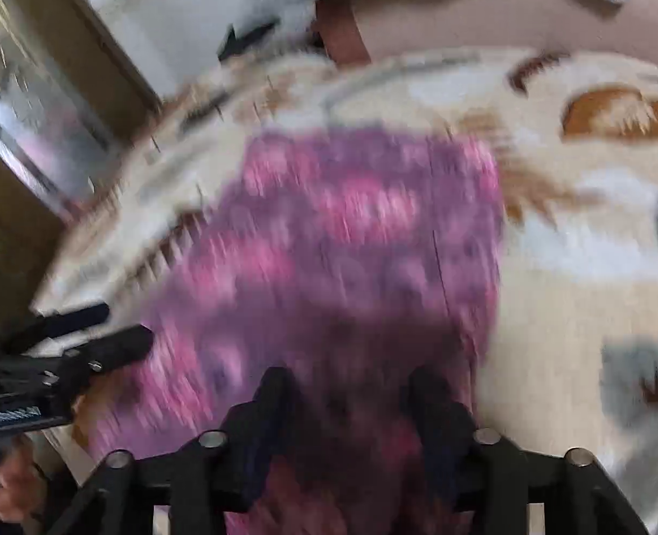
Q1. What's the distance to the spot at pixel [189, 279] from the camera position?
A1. ~20.0 cm

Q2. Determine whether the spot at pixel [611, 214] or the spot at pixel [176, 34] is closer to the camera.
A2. The spot at pixel [611, 214]

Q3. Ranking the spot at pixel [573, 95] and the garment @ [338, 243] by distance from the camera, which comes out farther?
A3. The spot at pixel [573, 95]

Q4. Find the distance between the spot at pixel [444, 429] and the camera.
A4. ~7.6 cm

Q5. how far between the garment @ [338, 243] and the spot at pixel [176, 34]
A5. ~122.9 cm

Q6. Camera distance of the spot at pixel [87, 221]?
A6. ~57.9 cm

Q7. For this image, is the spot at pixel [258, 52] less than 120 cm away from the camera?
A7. Yes

